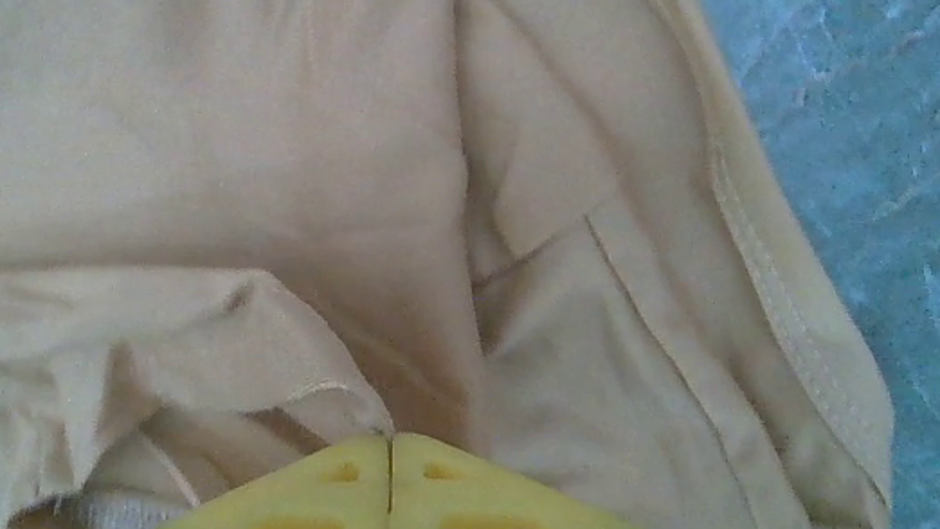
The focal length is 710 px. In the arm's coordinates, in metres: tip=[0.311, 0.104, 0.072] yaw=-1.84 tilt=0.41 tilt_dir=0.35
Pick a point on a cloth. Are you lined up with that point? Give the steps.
Cloth: at (267, 121)
Where the gripper would land: (450, 359)
Gap right in the picture ≈ -0.038 m
Gap up in the picture ≈ 0.045 m
Picture right, in the arm's axes = (cos(yaw), sin(yaw)) = (cos(-1.84), sin(-1.84)) = (-0.266, -0.964)
Picture up, in the arm's axes = (-sin(yaw), cos(yaw)) = (0.964, -0.266)
Move = gap right × picture right + gap up × picture up = -0.038 × (-0.266, -0.964) + 0.045 × (0.964, -0.266) = (0.053, 0.025) m
Goal = tip + move = (0.311, 0.104) + (0.053, 0.025) = (0.364, 0.129) m
Length of the move = √(0.053² + 0.025²) = 0.059 m
Lined up (within 0.02 m)? 0.059 ≥ 0.02, so no
